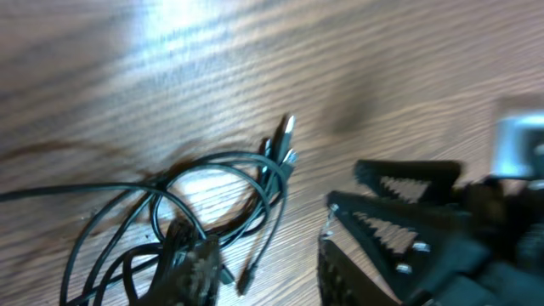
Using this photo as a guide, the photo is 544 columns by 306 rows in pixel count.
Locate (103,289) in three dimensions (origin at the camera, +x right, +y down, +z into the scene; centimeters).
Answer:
(-12.2, 9.8, 19.7)

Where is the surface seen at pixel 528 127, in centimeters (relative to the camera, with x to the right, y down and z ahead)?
(12.5, -1.3, 13.3)

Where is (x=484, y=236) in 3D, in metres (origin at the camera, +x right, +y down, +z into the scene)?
(0.114, 0.045, 0.147)

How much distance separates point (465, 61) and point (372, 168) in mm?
211

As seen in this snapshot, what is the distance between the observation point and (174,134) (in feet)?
0.65

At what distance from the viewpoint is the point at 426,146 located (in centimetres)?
34.7

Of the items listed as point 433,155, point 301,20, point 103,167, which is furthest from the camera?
point 433,155

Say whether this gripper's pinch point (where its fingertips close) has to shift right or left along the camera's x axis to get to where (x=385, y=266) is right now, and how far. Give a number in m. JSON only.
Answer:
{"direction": "right", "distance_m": 0.073}

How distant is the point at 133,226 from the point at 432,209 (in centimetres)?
20.6

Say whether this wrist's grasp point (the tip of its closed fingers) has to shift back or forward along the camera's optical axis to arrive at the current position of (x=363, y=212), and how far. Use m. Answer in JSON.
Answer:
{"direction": "forward", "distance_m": 0.088}

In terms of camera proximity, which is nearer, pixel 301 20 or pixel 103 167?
pixel 103 167

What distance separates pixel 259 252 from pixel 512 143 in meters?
0.22

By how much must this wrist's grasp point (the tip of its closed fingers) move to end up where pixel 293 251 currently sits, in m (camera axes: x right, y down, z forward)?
(0.024, 0.074, 0.208)

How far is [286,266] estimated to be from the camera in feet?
1.01

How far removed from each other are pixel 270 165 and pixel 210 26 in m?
0.12

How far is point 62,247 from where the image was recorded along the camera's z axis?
0.627 ft

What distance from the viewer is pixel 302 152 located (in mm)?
259

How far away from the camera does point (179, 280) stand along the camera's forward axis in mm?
63

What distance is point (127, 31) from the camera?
165 mm

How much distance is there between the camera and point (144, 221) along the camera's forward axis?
8.34 inches

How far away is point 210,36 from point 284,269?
0.25 meters

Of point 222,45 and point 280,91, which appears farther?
point 280,91

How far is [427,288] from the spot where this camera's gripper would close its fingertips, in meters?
0.12

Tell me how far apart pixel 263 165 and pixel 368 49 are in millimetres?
143

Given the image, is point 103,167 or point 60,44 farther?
point 103,167

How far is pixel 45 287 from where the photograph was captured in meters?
0.20

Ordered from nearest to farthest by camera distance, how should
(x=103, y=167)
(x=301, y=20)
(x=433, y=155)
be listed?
(x=103, y=167) → (x=301, y=20) → (x=433, y=155)
